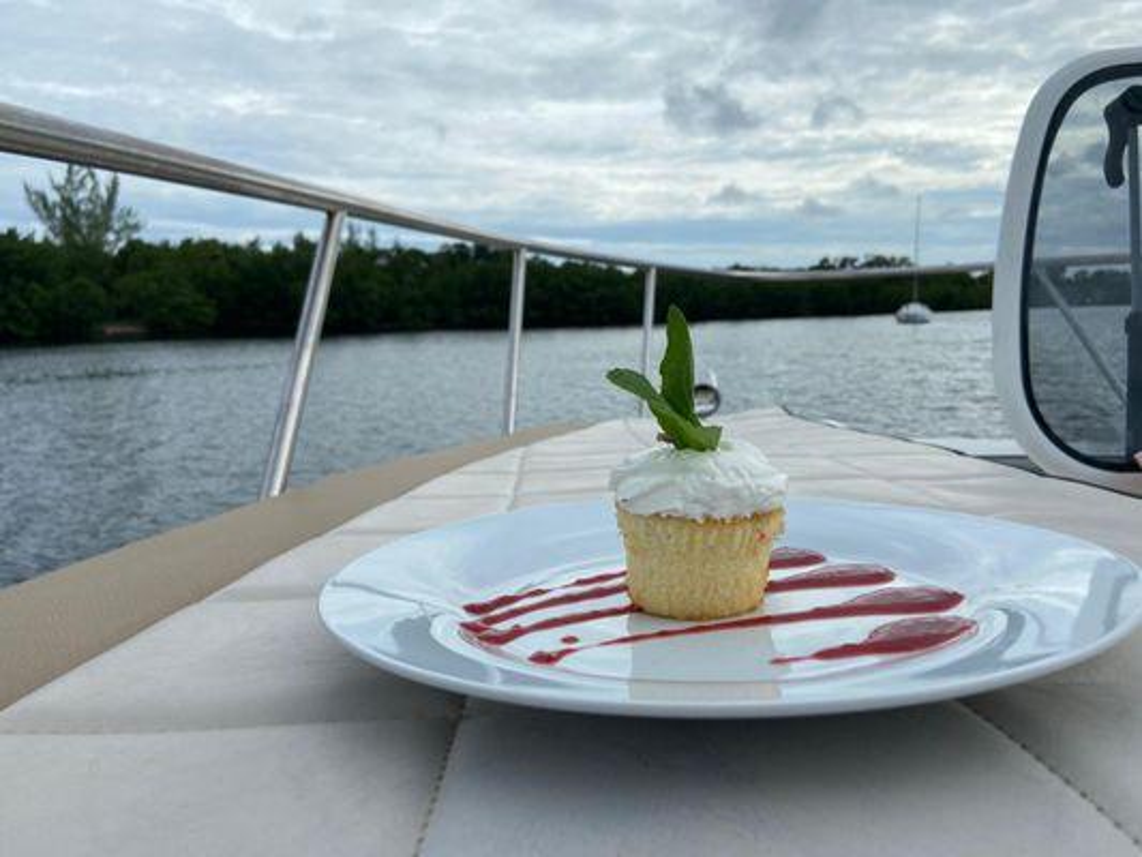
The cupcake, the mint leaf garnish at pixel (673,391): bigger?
cupcake
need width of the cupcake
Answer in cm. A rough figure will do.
6
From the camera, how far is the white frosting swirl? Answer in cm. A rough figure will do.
58
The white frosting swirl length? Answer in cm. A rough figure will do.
6
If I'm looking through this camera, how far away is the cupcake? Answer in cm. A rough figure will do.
58
